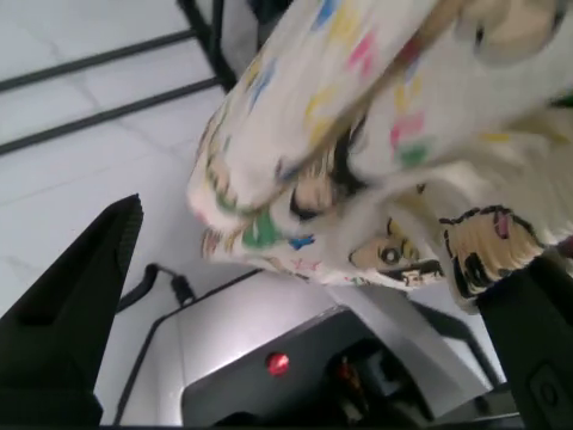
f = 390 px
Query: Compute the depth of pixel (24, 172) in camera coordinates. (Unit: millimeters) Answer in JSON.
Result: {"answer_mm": 733}
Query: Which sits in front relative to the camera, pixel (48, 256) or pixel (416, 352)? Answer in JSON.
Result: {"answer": "pixel (416, 352)"}
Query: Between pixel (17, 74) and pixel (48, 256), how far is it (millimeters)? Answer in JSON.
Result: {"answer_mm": 414}
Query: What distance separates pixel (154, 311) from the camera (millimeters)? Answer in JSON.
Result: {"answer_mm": 714}
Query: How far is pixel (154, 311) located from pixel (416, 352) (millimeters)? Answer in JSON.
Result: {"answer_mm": 460}
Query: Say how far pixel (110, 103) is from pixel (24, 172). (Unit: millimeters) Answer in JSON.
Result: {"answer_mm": 228}
